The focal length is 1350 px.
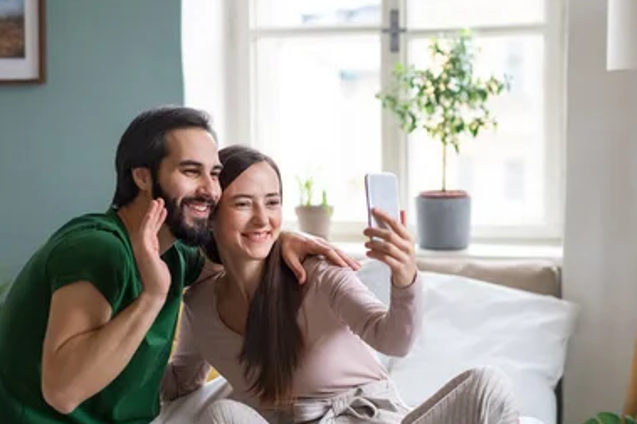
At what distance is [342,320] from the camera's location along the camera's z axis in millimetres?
2559

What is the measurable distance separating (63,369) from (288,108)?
7.70 feet

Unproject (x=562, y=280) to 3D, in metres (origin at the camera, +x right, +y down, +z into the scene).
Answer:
(0.70, 0.20, 3.91)

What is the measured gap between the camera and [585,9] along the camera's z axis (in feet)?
12.5

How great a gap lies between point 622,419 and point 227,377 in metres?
1.28

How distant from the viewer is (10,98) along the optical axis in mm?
4321

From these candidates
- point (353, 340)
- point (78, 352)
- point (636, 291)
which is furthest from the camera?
point (636, 291)

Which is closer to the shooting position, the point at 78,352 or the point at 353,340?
the point at 78,352

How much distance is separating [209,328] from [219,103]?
1848mm

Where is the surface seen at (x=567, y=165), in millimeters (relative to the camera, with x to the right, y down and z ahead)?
(702, -130, 3830)

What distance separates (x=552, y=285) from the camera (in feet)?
12.7

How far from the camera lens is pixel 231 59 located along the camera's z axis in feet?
14.7

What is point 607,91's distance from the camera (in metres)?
3.79

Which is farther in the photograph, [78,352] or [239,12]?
[239,12]

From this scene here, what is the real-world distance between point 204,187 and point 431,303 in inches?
54.4

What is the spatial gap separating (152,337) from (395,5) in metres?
2.16

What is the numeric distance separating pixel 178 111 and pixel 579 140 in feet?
5.26

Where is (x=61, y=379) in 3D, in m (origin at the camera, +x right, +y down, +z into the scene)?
(-0.43, 0.28, 2.28)

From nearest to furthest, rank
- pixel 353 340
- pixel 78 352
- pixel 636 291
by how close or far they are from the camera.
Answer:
pixel 78 352 < pixel 353 340 < pixel 636 291

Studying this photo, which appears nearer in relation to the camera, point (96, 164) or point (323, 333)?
point (323, 333)

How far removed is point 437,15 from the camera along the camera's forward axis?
14.3 feet

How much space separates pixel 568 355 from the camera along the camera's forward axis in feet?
12.7

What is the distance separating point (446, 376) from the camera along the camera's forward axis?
355 centimetres
